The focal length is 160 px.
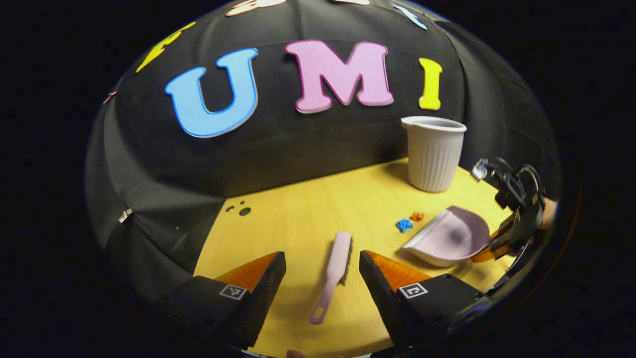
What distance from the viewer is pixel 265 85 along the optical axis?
1.245ft

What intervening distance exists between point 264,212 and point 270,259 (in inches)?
16.91

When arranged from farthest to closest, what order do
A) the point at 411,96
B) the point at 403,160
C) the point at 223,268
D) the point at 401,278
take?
the point at 403,160, the point at 411,96, the point at 223,268, the point at 401,278

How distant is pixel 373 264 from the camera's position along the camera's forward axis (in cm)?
11.3

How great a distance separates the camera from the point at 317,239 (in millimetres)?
386

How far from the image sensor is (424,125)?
0.340 m

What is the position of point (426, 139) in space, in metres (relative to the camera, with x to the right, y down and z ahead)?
(0.315, -0.140, 0.365)

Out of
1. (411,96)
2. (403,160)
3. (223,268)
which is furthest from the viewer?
(403,160)

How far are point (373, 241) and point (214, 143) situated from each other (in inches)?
23.22

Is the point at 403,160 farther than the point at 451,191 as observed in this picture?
Yes

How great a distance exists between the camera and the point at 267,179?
59.3 cm

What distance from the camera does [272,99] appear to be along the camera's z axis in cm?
41.4

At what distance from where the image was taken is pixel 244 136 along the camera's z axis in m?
0.470

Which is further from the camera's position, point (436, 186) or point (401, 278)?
point (436, 186)

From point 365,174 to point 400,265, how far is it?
0.543 meters

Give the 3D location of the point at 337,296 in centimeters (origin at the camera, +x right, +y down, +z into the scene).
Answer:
(3.9, 25.2, 23.2)

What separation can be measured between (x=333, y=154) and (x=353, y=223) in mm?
303

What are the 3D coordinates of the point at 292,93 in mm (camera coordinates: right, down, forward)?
(-77, -310, 416)

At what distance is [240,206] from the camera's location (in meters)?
0.589

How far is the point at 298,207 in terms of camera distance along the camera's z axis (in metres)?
0.517

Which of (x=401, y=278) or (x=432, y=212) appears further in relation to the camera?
(x=432, y=212)

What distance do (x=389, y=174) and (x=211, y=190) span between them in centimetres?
73.8

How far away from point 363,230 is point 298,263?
7.34 inches
